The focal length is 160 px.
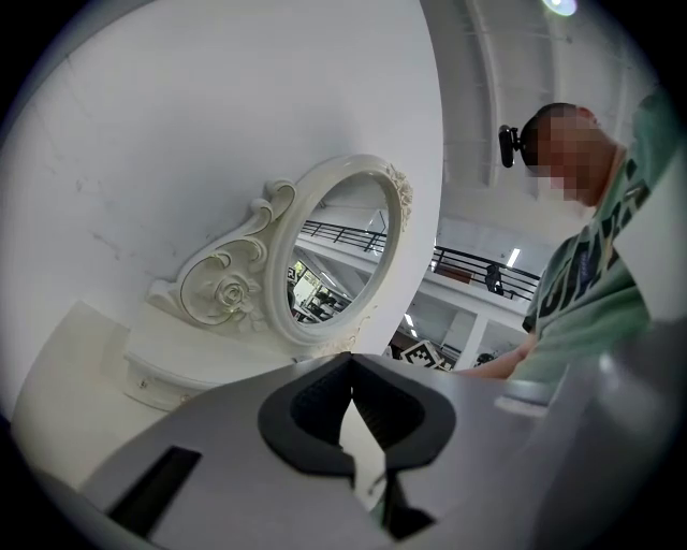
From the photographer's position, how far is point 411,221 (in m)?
0.824

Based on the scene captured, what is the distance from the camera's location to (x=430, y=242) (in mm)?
1333

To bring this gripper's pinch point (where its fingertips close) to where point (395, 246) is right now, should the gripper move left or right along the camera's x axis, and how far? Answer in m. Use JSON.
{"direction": "right", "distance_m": 0.214}

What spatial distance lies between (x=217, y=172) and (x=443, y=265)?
434.1cm

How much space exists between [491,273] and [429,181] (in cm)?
374.1

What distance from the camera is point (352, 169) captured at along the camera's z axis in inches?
14.84

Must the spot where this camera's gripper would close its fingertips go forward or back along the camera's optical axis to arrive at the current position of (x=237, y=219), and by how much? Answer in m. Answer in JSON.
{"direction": "forward", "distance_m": 0.159}

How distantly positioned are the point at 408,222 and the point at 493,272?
4.016 metres

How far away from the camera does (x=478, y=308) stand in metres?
2.625

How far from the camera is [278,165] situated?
28.6 centimetres

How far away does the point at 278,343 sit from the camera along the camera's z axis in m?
0.390

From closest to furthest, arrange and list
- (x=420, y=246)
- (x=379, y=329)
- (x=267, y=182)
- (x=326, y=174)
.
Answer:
(x=267, y=182) < (x=326, y=174) < (x=379, y=329) < (x=420, y=246)

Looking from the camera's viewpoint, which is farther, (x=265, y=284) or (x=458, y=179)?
(x=458, y=179)

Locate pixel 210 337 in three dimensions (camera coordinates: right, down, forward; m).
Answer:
(-0.262, 0.123, 0.248)

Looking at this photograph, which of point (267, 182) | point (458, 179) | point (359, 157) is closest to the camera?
point (267, 182)

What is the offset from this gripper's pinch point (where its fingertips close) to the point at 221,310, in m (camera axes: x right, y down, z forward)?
(-0.242, 0.016, 0.146)

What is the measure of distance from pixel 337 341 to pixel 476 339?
3.112 meters

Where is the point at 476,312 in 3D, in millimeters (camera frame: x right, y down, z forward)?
(2519, 739, 2621)

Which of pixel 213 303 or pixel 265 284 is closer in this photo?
pixel 213 303

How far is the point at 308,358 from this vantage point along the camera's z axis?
0.497 meters

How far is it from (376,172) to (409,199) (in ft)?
0.792

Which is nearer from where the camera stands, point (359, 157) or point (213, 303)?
point (213, 303)

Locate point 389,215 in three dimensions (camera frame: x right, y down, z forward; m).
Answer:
(0.188, -0.260, 0.679)

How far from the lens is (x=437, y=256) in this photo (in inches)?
151.91

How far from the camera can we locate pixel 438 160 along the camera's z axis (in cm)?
96.3

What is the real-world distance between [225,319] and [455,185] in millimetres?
6041

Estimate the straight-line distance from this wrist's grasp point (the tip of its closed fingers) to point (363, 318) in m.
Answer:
0.597
